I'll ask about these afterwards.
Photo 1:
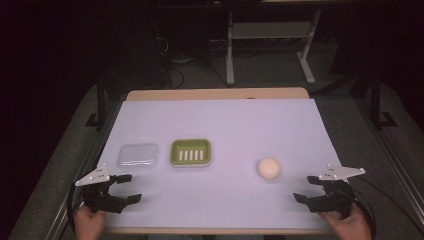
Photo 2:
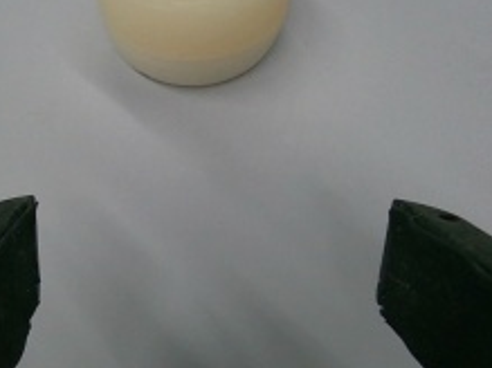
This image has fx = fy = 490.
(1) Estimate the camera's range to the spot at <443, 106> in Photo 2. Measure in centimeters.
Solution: The depth is 17.2 centimetres.
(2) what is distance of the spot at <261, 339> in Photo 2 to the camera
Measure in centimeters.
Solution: That's 13.0 centimetres.
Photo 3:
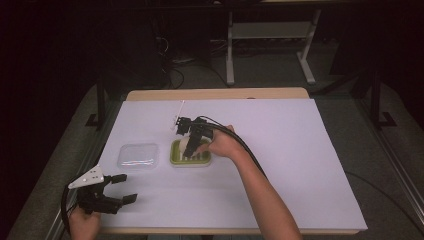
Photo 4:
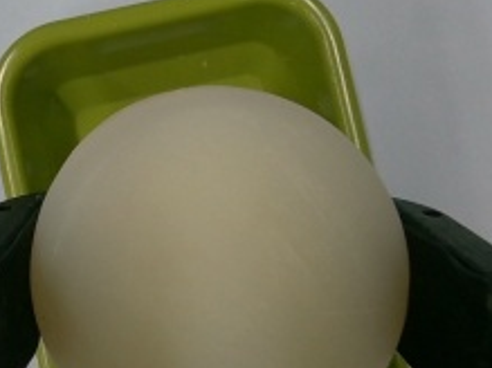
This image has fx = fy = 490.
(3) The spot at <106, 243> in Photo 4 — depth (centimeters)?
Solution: It's about 7.2 centimetres away.
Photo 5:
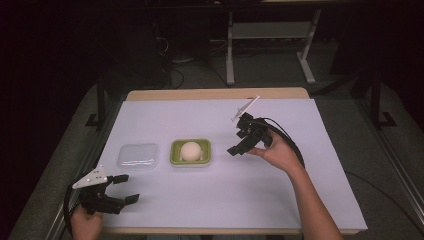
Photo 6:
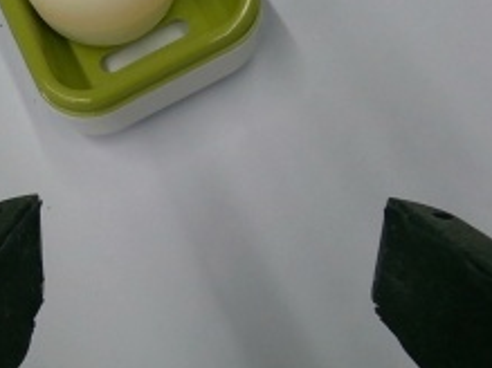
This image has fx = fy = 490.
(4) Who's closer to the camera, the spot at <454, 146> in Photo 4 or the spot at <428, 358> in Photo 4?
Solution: The spot at <428, 358> in Photo 4, it seems.
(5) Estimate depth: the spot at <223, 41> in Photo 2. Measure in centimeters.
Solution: It's roughly 15.3 centimetres from the lens.
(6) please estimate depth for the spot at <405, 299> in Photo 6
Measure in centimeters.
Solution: Roughly 9.4 centimetres.
